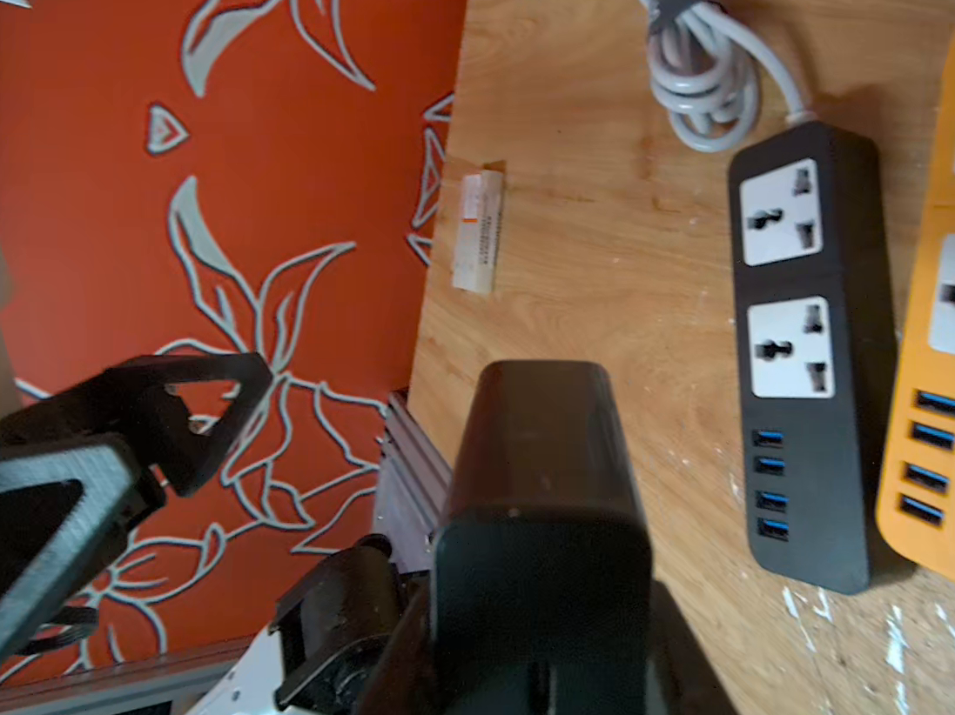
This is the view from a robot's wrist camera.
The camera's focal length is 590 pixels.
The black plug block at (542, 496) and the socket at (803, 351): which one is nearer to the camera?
the black plug block
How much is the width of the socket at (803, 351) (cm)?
about 3.2 cm
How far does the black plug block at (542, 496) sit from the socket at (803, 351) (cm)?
about 17.6 cm
